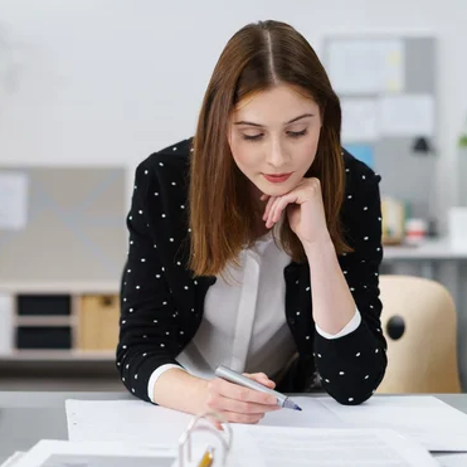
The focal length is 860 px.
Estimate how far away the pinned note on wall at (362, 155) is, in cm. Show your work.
Edges: (344, 147), (374, 147)
Physical span ≈ 16.9 cm
Span in the image = 374 − 344 = 30 px
Distance = focal length × physical span ÷ span in the image = 860 × 16.9 ÷ 30 = 484.5 cm
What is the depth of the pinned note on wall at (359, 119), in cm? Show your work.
Edges: (359, 97), (359, 141)
Physical span ≈ 24.8 cm
Span in the image = 141 − 97 = 44 px
Distance = focal length × physical span ÷ span in the image = 860 × 24.8 ÷ 44 = 484.7 cm
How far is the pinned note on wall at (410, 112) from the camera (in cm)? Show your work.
Edges: (379, 114), (435, 114)
Physical span ≈ 31.1 cm
Span in the image = 435 − 379 = 56 px
Distance = focal length × physical span ÷ span in the image = 860 × 31.1 ÷ 56 = 477.6 cm
